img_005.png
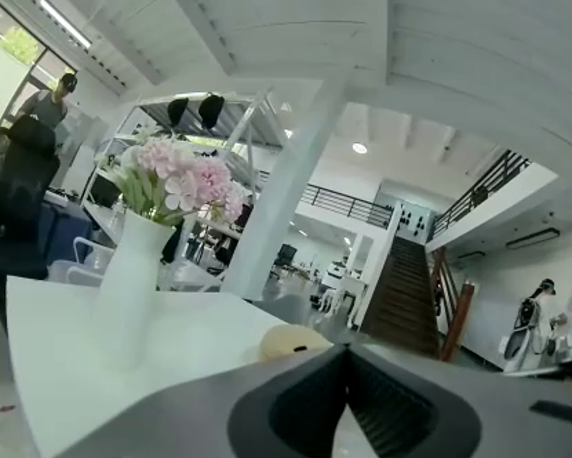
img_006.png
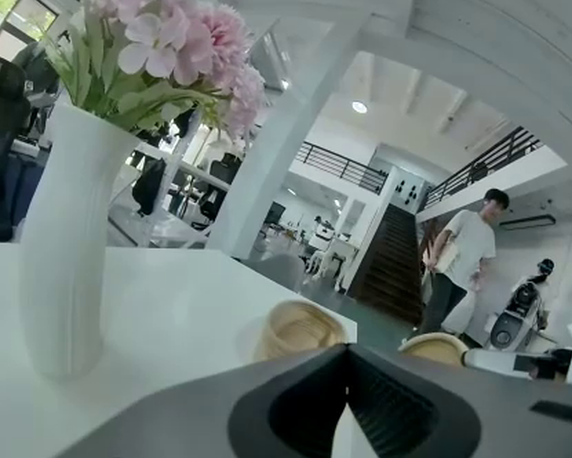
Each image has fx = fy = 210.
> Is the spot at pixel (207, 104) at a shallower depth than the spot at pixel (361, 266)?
Yes.
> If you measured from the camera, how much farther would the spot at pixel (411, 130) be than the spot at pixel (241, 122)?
About 381.4 centimeters.
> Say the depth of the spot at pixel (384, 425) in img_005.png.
About 5.9 centimeters.
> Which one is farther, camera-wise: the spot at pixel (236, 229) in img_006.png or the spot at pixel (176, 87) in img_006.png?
The spot at pixel (236, 229) in img_006.png.
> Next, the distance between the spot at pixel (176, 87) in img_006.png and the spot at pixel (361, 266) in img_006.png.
About 306.0 centimeters.
